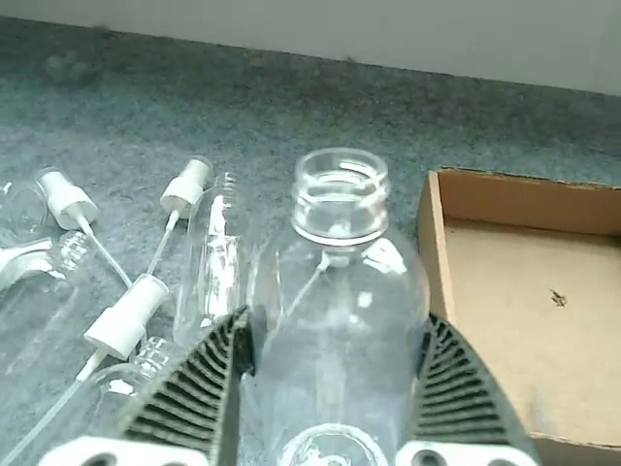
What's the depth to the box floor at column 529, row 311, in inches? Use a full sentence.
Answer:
The photo places the box floor at column 529, row 311 at a depth of 10.1 inches.
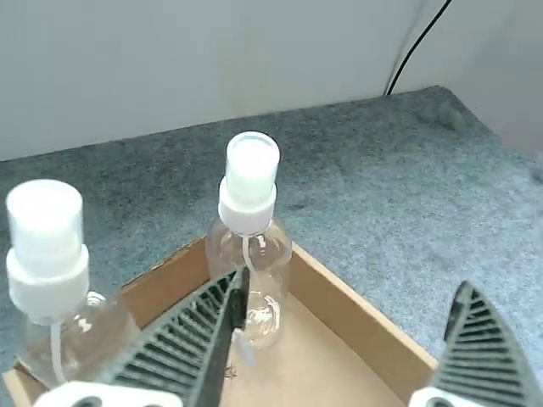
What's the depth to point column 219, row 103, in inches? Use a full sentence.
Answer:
The photo places point column 219, row 103 at a depth of 15.0 inches.
